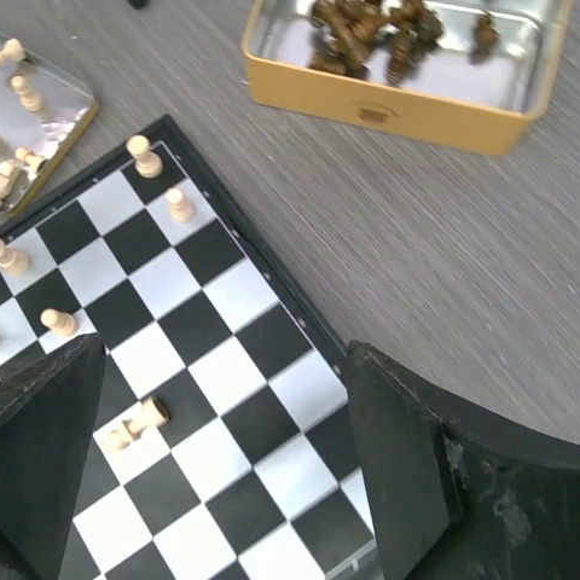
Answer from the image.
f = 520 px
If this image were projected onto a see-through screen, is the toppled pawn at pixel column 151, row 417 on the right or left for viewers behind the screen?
right
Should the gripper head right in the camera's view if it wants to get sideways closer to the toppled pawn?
no
